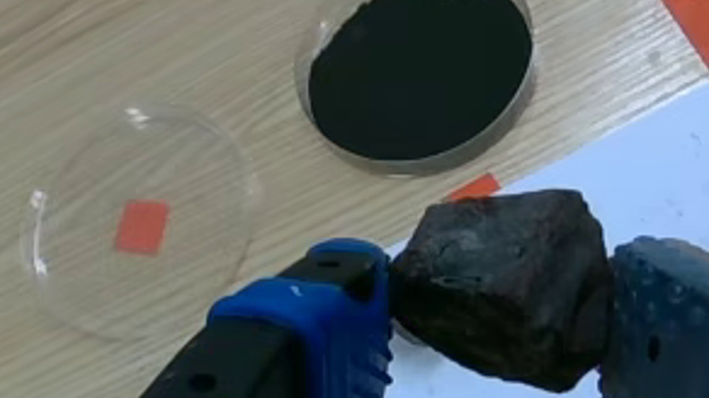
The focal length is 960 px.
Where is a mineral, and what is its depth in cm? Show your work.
Pixel: (506, 285)
Edge pixels: (392, 291), (610, 291)
Apparent size = 610 − 392 = 218 px
True size ≈ 3.3 cm
Depth = focal length × true size ÷ apparent size = 960 × 3.3 ÷ 218 = 14.5 cm
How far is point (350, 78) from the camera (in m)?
0.358
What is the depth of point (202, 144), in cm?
36.7
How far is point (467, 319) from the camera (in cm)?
14.1
